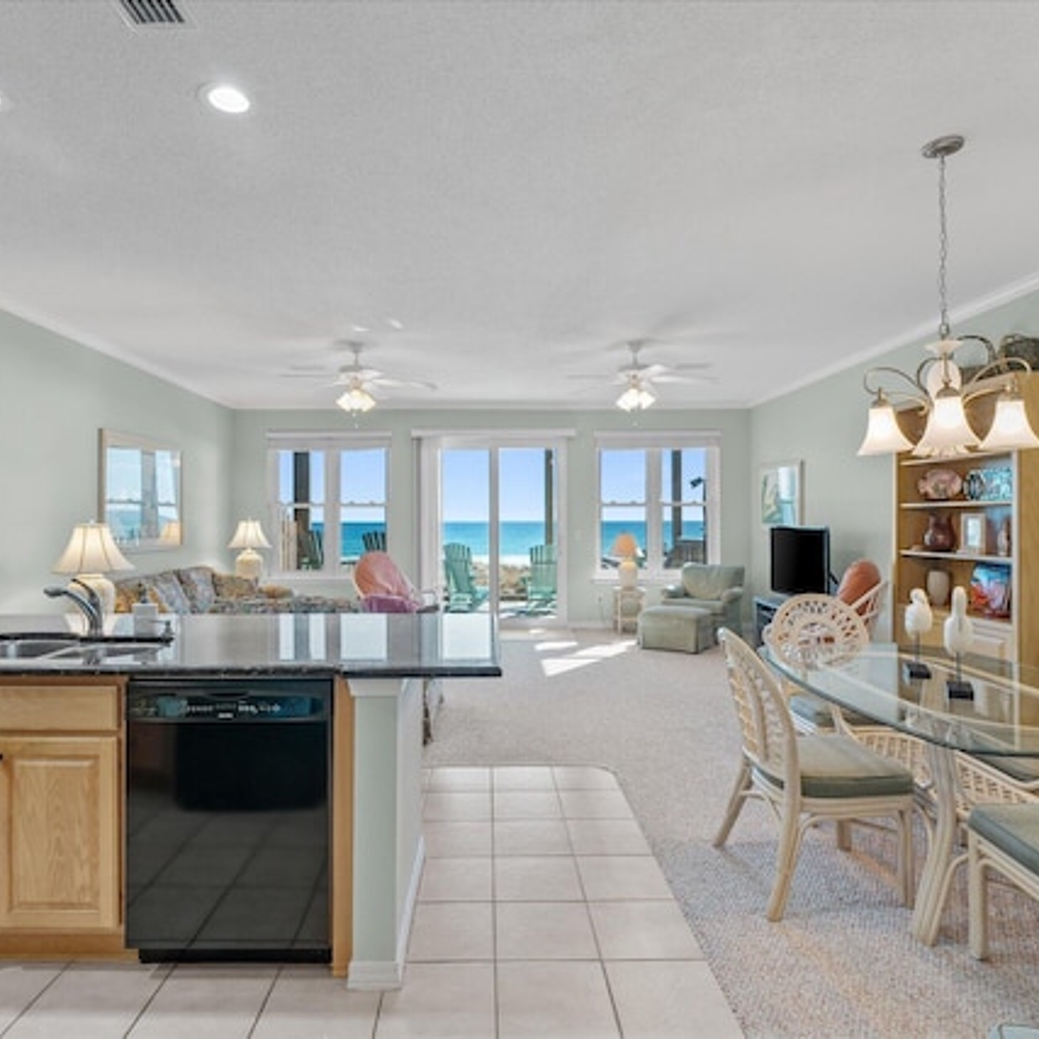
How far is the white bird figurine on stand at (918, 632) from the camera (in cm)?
290.6
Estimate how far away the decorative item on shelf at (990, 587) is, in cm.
414.5
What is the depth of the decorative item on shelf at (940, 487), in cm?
463.3
